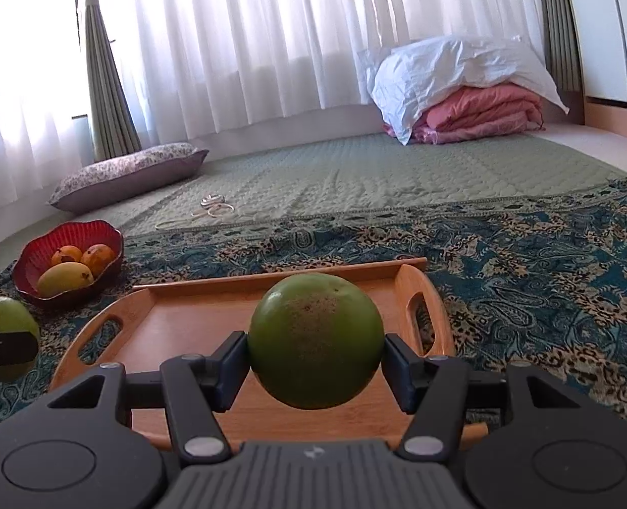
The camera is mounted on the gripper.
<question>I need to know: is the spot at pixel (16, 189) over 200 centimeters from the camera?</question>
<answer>no</answer>
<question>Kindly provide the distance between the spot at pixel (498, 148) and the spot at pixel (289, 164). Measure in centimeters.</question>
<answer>69.9</answer>
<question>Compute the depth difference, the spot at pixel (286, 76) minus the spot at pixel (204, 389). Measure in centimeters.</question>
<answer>147.5</answer>
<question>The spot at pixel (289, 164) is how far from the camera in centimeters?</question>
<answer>127.7</answer>
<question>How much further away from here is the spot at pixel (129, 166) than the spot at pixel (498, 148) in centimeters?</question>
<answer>26.9</answer>
